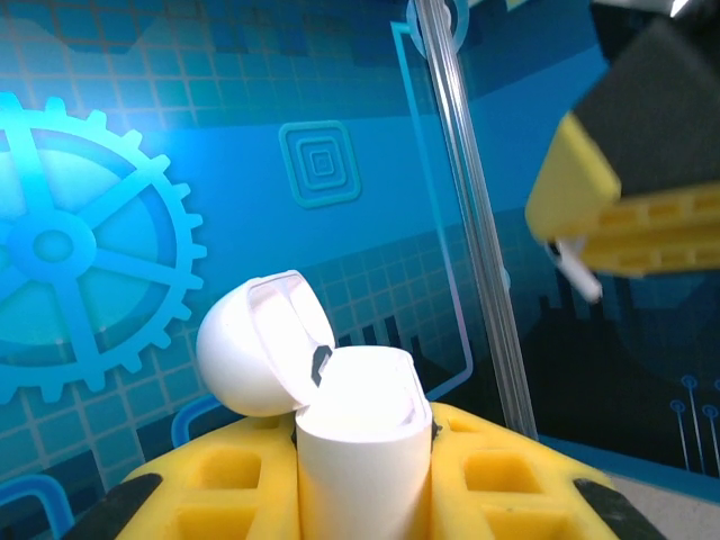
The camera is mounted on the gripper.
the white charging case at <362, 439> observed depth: 5.9 centimeters
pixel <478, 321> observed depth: 77.7 centimeters
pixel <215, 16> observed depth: 52.8 centimeters
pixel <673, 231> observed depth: 14.9 centimeters
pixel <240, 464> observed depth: 6.9 centimeters
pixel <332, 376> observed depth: 7.6 centimeters
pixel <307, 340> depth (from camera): 8.0 centimeters
